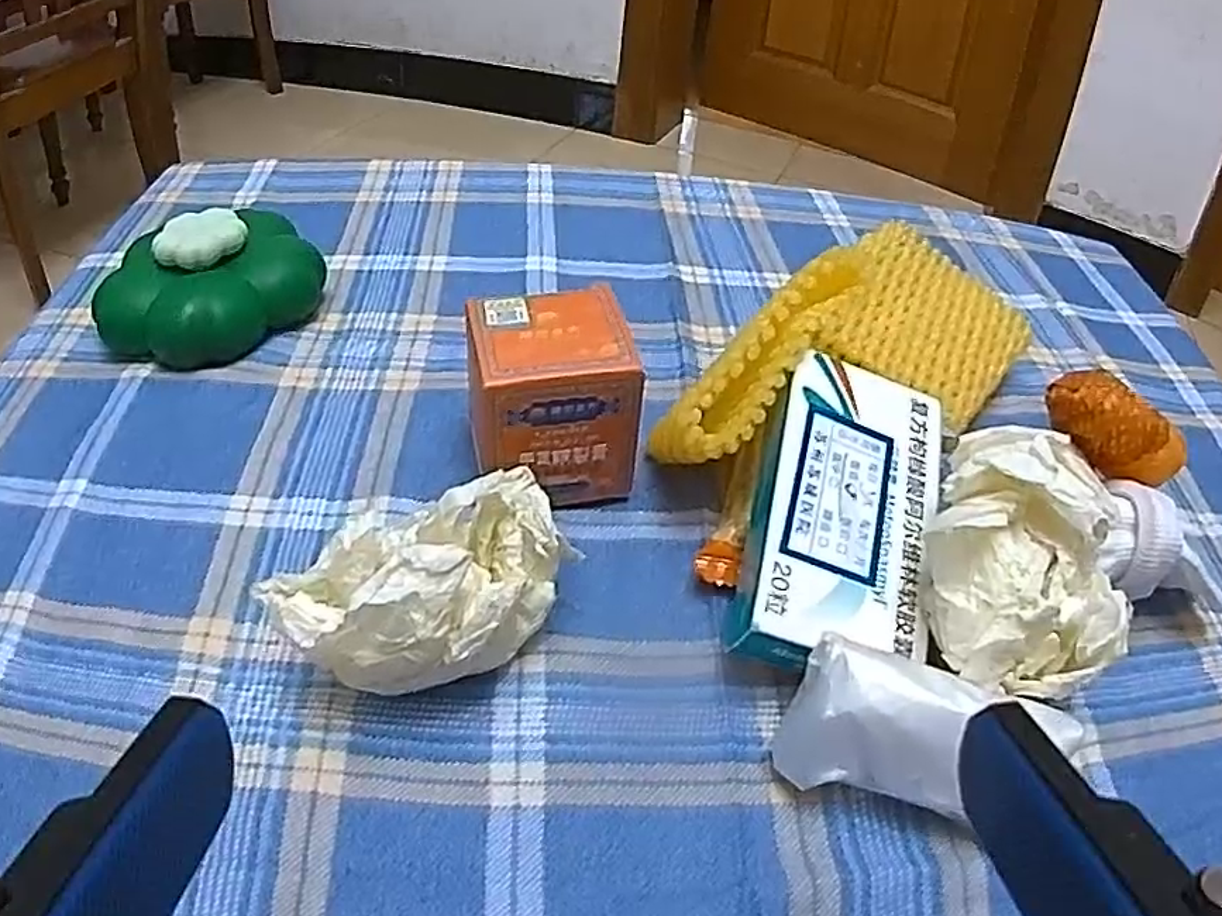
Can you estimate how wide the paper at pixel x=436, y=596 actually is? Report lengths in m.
approx. 0.039 m
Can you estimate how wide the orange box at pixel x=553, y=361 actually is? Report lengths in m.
approx. 0.046 m
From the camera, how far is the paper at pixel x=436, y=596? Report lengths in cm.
approx. 17.9 cm
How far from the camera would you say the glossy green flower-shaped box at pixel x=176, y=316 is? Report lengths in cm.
approx. 28.5 cm
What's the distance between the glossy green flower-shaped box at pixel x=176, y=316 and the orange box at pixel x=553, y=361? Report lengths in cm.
approx. 15.3 cm
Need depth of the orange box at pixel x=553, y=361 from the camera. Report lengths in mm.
approx. 231 mm
